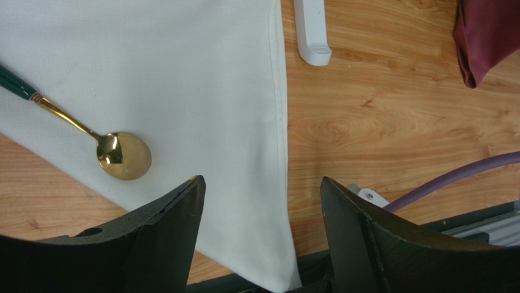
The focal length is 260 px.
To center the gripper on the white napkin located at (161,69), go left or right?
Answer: left
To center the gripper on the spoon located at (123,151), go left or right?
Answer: left
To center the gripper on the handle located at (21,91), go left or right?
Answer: left
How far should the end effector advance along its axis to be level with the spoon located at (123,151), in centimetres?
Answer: 5.9 centimetres
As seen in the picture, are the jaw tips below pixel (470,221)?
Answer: no
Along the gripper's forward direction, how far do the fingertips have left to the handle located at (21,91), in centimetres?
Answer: 7.9 centimetres
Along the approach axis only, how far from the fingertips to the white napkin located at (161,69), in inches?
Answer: 5.2 inches
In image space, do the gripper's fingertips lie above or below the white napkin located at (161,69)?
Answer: below
